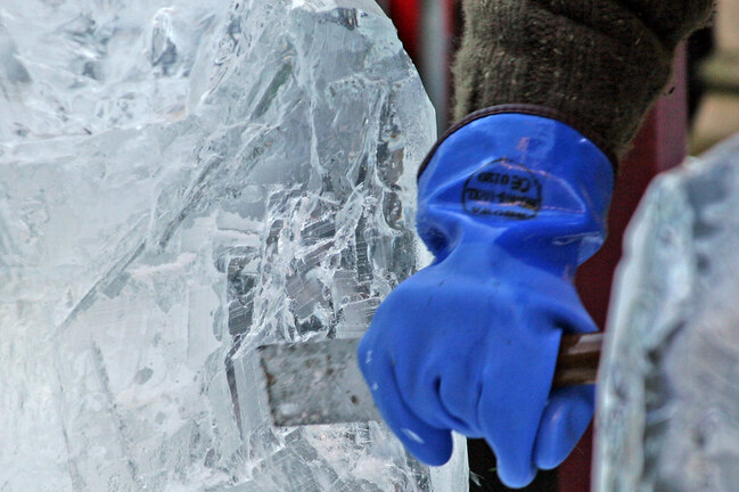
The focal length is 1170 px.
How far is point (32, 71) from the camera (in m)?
0.853
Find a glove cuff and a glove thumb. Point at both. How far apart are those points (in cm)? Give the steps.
Glove cuff: at (516, 186), depth ≈ 81.2 cm
Glove thumb: at (563, 425), depth ≈ 73.1 cm
Gap in the image plane ≈ 15.9 cm
Depth gap = 81.2 - 73.1 = 8.1 cm
Total distance = sqrt(gap in the image plane^2 + depth gap^2) = sqrt(15.9^2 + 8.1^2) = 17.8 cm
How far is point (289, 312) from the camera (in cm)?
89.9
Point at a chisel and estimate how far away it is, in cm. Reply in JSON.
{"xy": [346, 391], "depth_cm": 82.4}
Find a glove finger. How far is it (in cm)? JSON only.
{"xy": [517, 402], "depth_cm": 73.2}
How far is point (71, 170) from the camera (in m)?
0.865
